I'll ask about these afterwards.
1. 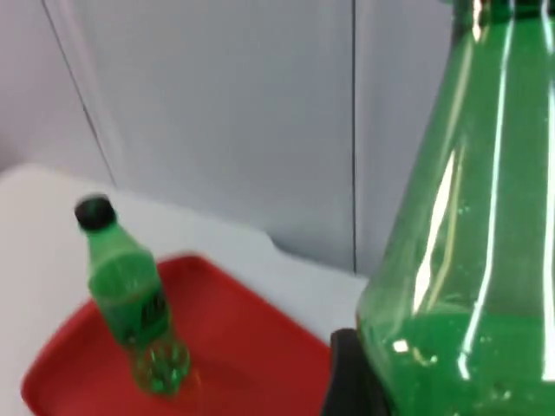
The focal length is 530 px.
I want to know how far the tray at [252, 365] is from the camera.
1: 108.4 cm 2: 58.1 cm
2: 58.1 cm
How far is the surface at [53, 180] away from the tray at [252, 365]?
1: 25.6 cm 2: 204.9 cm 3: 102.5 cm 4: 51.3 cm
4: 51.3 cm
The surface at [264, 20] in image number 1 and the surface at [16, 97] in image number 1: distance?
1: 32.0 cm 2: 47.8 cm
2: 47.8 cm
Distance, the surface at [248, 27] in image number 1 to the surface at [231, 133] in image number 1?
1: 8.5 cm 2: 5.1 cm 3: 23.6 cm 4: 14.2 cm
4: 14.2 cm
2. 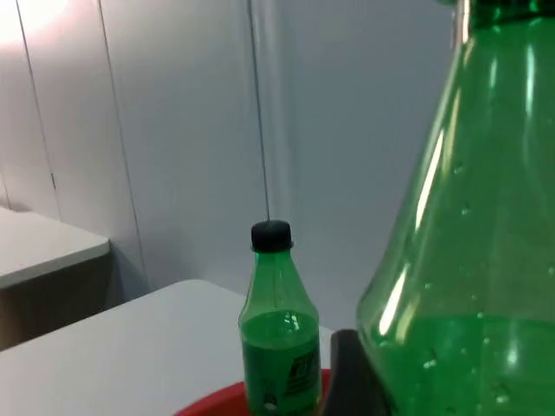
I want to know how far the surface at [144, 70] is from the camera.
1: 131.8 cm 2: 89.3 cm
2: 89.3 cm
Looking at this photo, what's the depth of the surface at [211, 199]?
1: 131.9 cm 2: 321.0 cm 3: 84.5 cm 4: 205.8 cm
3: 84.5 cm
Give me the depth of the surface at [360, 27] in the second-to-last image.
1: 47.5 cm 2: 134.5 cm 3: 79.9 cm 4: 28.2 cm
1: 47.5 cm
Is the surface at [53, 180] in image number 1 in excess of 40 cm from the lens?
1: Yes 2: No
1: Yes
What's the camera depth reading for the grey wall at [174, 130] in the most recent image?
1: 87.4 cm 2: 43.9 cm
1: 87.4 cm
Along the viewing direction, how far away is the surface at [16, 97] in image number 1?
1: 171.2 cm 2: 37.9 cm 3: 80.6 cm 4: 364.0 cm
3: 80.6 cm
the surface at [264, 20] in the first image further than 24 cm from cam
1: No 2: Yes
2: Yes
